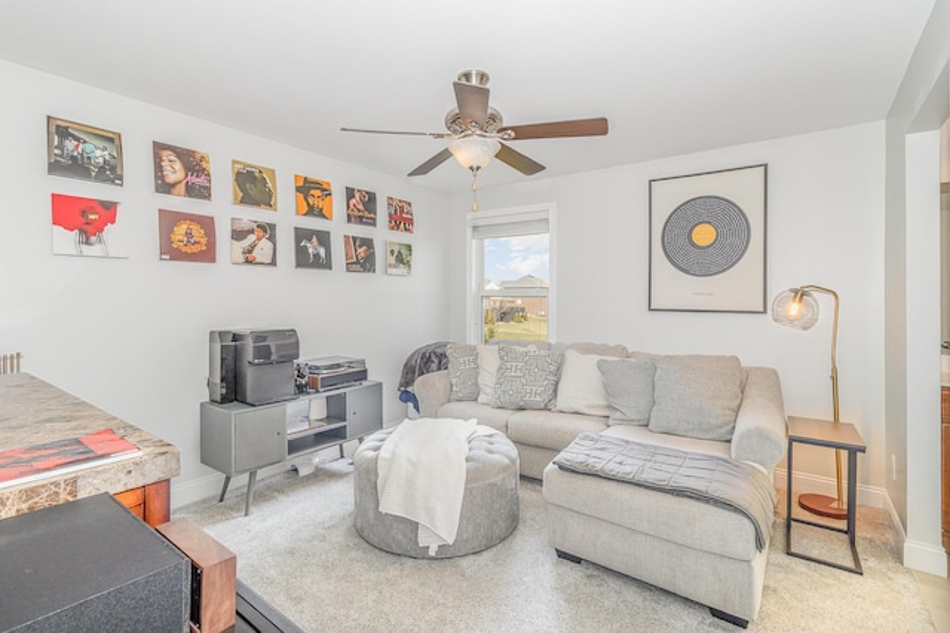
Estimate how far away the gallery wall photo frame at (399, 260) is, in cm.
447.7
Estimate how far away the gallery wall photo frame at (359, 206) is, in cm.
409.4
